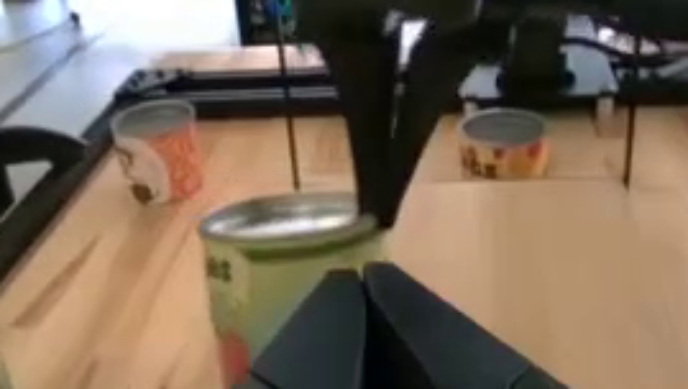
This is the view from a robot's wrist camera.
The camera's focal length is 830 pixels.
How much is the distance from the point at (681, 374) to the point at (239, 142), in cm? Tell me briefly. 40.0 centimetres or so.
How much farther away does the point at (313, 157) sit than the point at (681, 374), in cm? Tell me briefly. Looks like 24.0 centimetres.
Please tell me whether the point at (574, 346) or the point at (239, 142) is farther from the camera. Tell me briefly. I'd go with the point at (239, 142).
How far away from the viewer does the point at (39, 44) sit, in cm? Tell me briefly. Estimated at 369.1 centimetres.
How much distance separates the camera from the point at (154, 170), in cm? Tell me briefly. About 61.0 centimetres from the camera.
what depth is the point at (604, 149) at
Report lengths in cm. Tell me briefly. Somewhere near 64.0 centimetres.
